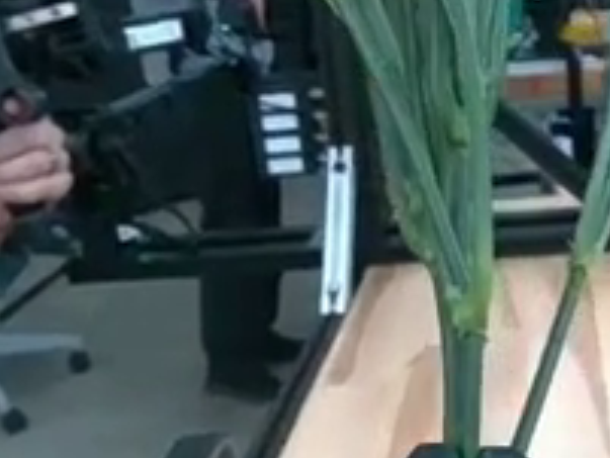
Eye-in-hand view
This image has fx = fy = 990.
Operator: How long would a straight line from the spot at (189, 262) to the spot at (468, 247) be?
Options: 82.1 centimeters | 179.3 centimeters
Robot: 82.1 centimeters
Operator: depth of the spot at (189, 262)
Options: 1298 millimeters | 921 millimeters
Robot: 921 millimeters
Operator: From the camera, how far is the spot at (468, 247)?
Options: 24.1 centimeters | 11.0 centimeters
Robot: 11.0 centimeters
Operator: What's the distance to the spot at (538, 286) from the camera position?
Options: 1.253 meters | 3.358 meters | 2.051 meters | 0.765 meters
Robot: 0.765 meters
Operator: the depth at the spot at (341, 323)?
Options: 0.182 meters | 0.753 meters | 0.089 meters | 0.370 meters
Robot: 0.753 meters
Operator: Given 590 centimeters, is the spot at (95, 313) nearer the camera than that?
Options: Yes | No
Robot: Yes
